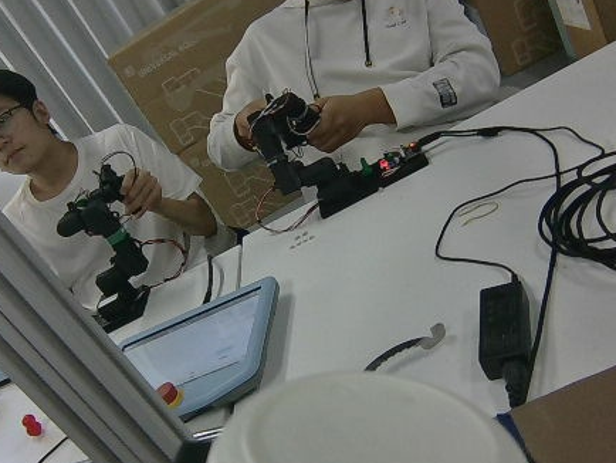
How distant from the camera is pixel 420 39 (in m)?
1.332

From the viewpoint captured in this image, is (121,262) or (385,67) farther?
(385,67)

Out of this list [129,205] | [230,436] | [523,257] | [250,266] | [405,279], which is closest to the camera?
[230,436]

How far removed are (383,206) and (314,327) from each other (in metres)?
0.299

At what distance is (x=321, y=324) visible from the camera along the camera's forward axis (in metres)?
0.876

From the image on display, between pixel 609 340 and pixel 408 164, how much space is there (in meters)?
0.569

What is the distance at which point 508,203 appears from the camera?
2.945 ft

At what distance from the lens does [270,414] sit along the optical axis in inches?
4.94

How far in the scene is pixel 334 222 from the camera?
1117mm

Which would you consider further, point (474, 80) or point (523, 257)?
point (474, 80)

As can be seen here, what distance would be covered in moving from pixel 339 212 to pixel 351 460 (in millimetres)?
1028

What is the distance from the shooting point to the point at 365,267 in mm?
952

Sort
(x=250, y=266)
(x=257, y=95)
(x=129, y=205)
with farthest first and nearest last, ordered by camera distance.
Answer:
(x=257, y=95)
(x=129, y=205)
(x=250, y=266)

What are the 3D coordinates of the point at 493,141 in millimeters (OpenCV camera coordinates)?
(316, -154, 1121)

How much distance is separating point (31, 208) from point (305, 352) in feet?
2.727

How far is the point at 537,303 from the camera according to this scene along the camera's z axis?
706 millimetres

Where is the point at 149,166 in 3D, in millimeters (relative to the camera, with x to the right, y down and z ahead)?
(-359, -147, 1488)

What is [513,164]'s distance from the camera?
3.345 ft

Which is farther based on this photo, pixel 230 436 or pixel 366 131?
pixel 366 131

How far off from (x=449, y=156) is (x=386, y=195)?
0.133 m

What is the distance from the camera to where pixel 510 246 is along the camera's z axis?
81.8 cm

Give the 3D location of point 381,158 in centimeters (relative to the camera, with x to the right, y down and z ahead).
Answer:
(12.9, -12.9, 116.0)

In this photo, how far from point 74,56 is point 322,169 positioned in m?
2.430
